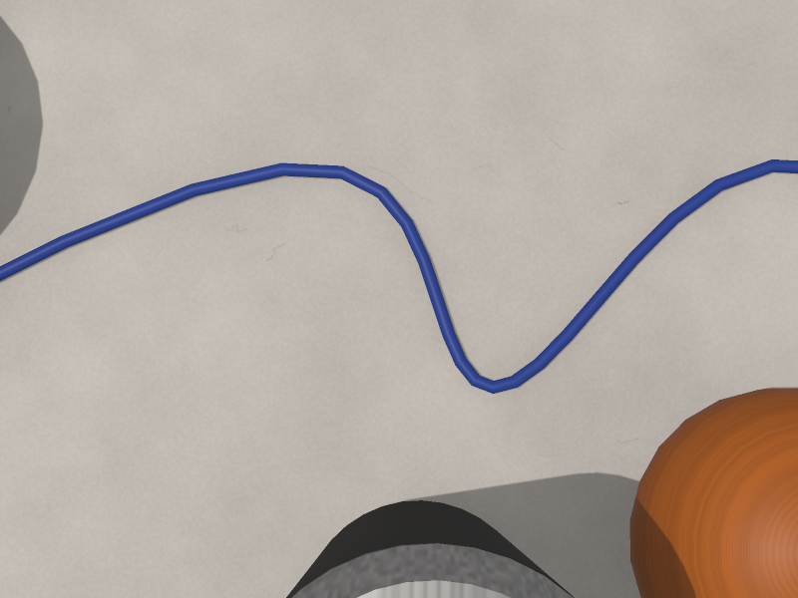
In this picture, how far from the camera is point (531, 528) (millimeters)? Format: JSON
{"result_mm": 276}
In this image, which is closer: point (612, 544) or point (720, 567)? Format: JSON
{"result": "point (720, 567)"}
How much greater is the camera distance to point (650, 448) than to point (785, 551) (millimeters)? Format: JSON
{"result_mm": 60}
Check whether the distance from the camera to point (368, 489) is below 200 millimetres. Format: JSON
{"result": false}
I'd like the distance from the camera to point (655, 569). Use millimeters. Format: JSON
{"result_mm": 235}
how far away is point (650, 448) from point (612, 544)
Use millimeters. Format: JSON
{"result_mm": 24}
distance from point (368, 489) to point (531, 528) (millimeters)? Format: JSON
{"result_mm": 39}
How far from point (720, 567) is point (655, 569) (millimeters)? Format: JSON
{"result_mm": 16}
